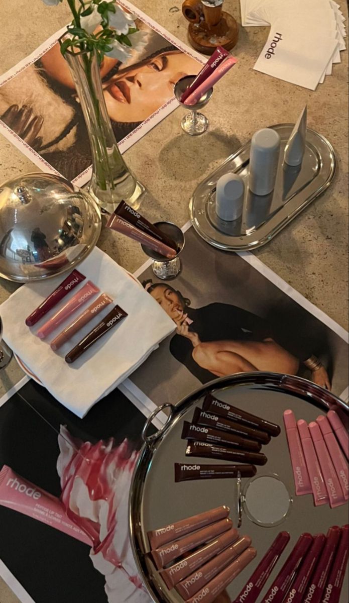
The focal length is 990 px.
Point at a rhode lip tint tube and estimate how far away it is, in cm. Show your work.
Location: (327, 467)
Endpoints: (312, 421), (339, 506)
Size in the image = √((339 − 312)² + (506 − 421)²) = 89 px
True size ≈ 10.8 cm
Depth = focal length × true size / size in the image = 990 × 10.8 / 89 = 120.1 cm
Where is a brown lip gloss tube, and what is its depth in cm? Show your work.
Location: (189, 542)
Endpoints: (153, 560), (231, 521)
Size in the image = √((231 − 153)² + (560 − 521)²) = 87 px
True size ≈ 10.5 cm
Depth = focal length × true size / size in the image = 990 × 10.5 / 87 = 119.5 cm
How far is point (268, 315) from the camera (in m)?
1.320
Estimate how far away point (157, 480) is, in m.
1.239
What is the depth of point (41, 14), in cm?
158.3
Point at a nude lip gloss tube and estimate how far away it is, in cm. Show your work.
Location: (313, 465)
Endpoints: (301, 419), (323, 504)
Size in the image = √((323 − 301)² + (504 − 419)²) = 88 px
True size ≈ 10.8 cm
Depth = focal length × true size / size in the image = 990 × 10.8 / 88 = 121.5 cm
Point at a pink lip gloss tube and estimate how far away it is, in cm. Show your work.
Location: (297, 455)
Endpoints: (287, 410), (304, 493)
Size in the image = √((304 − 287)² + (493 − 410)²) = 85 px
True size ≈ 10.5 cm
Depth = focal length × true size / size in the image = 990 × 10.5 / 85 = 122.3 cm
